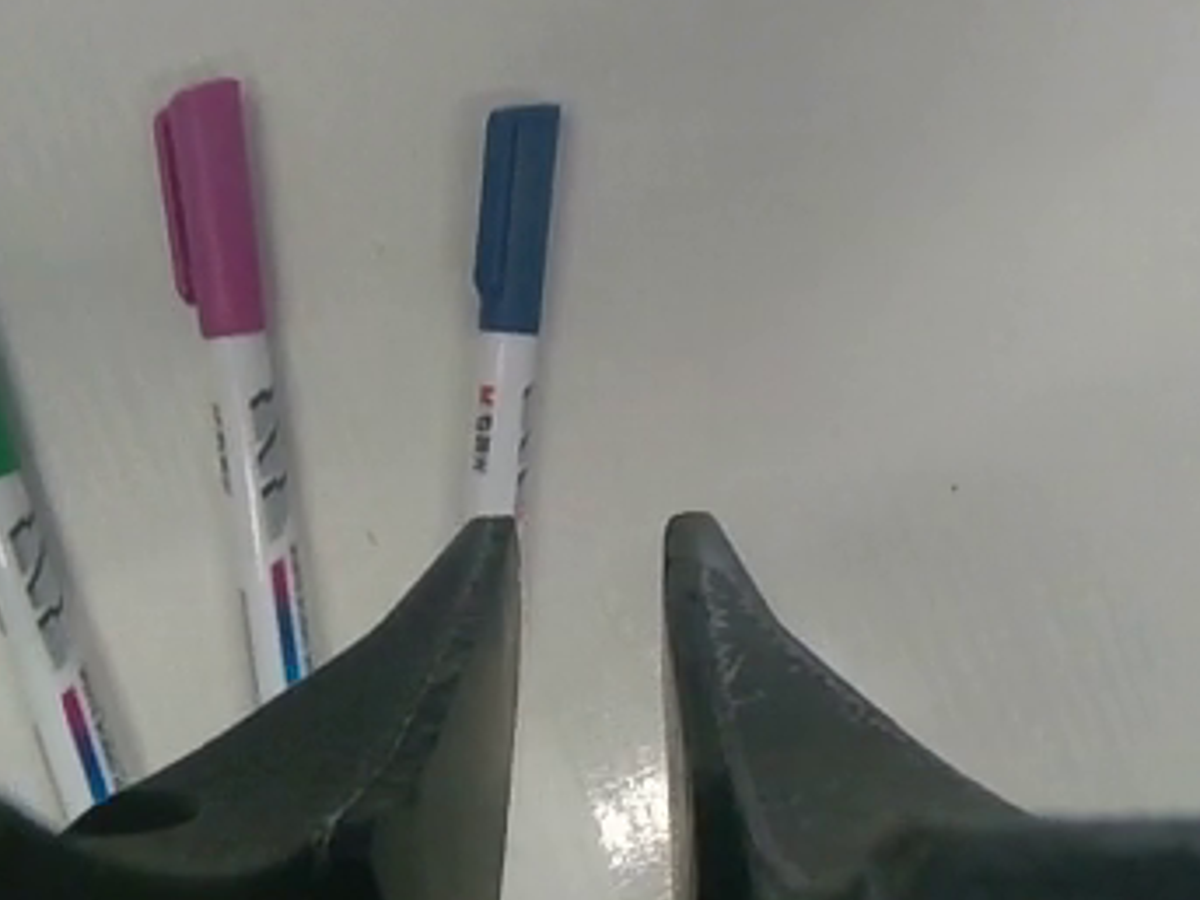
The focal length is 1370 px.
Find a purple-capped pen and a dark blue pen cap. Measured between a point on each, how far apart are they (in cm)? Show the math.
Purple-capped pen: pixel (204, 124), depth: about 21.9 cm
Dark blue pen cap: pixel (523, 134), depth: about 23.6 cm
Offset across the image: about 5.0 cm
Depth offset = 23.6 - 21.9 = 1.7 cm
Distance = sqrt(offset across the image^2 + depth offset^2) = sqrt(5.0^2 + 1.7^2) = 5.3 cm
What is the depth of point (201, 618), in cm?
22.6
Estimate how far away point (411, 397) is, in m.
0.237
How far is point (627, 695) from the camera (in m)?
0.247
